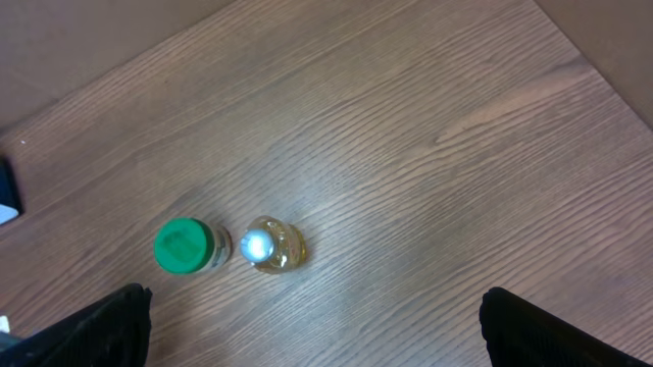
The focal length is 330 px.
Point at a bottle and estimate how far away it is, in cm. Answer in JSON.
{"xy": [272, 246], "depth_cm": 37.0}
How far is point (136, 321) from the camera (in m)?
0.084
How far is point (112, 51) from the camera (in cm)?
51.1
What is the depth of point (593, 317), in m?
0.409
